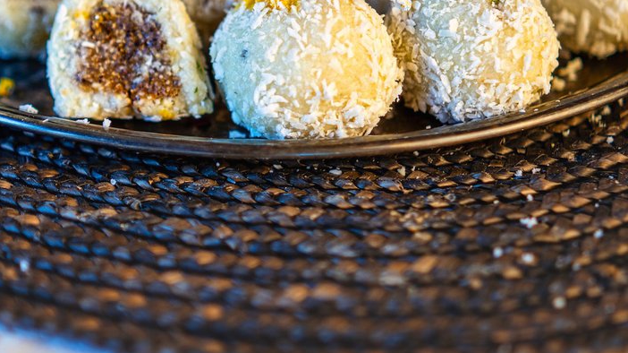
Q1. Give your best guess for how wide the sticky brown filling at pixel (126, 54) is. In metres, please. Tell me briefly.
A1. roughly 0.018 m

